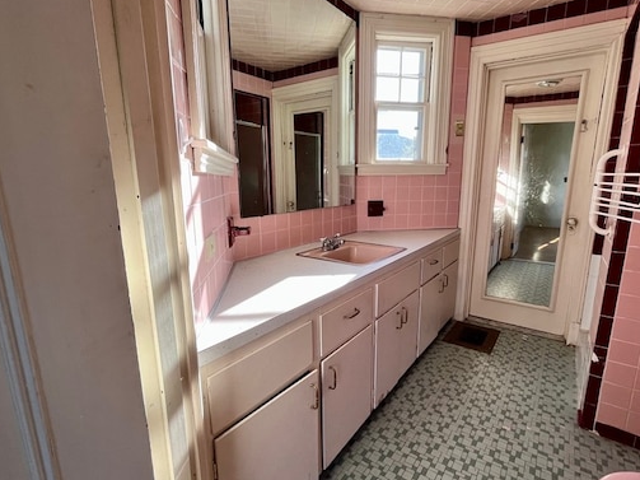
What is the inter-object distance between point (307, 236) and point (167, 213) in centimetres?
153

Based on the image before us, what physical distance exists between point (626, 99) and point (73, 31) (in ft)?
8.12

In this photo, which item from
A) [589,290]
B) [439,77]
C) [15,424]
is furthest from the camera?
[439,77]

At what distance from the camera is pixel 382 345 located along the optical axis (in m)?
1.65

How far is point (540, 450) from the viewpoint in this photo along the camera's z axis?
1.47 meters

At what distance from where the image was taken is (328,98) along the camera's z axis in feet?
6.61

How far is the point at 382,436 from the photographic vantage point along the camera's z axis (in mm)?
1608

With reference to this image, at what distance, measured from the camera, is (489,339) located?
8.15 feet

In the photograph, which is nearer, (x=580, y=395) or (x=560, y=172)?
(x=580, y=395)

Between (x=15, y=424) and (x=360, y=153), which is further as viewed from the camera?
(x=360, y=153)

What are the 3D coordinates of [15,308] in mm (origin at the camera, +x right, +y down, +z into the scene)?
(-326, 75, 381)

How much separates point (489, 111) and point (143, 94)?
2.69 m

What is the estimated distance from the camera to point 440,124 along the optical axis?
2.48 m

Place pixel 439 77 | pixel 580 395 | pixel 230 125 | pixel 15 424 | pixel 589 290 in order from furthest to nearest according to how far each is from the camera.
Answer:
pixel 439 77
pixel 589 290
pixel 580 395
pixel 230 125
pixel 15 424

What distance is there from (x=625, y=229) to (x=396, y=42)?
189 centimetres

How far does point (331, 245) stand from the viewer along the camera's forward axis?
1992 millimetres

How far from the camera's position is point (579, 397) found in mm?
1709

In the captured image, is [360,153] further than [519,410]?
Yes

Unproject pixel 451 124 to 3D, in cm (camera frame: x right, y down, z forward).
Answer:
(104, -91, 252)

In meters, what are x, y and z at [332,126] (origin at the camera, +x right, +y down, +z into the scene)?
(0.09, -0.71, 2.08)

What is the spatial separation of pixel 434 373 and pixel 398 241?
2.96 ft

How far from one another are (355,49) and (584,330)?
2433 mm

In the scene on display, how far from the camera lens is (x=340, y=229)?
2.34 meters
